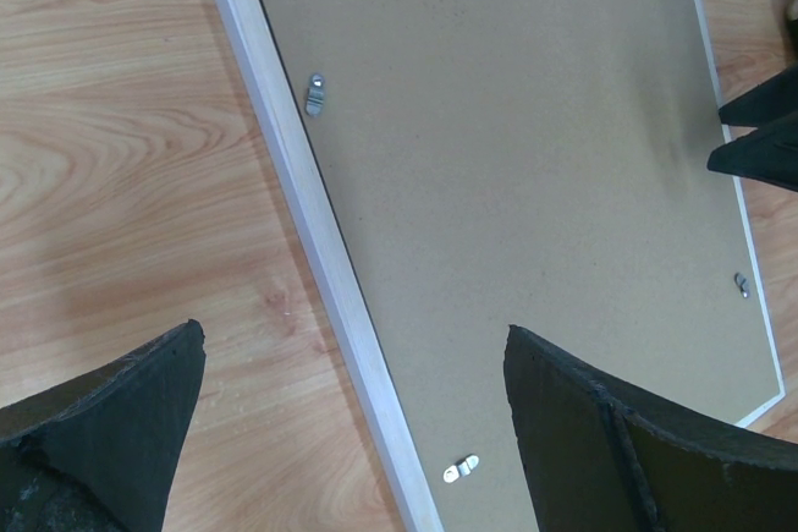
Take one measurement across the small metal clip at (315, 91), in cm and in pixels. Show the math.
Actual size ≈ 2.2 cm
Edges: (315, 73), (315, 115)
Size in the image = 115 - 73 = 42 px
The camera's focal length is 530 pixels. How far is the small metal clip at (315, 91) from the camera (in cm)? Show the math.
Depth = focal length * actual size / size in the image = 530 * 2.2 / 42 = 27.8 cm
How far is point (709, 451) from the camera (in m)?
0.07
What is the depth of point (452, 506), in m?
0.33
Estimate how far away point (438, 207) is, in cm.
31.8
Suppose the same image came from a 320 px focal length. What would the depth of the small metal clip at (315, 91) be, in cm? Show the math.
Depth = focal length * actual size / size in the image = 320 * 2.2 / 42 = 16.8 cm
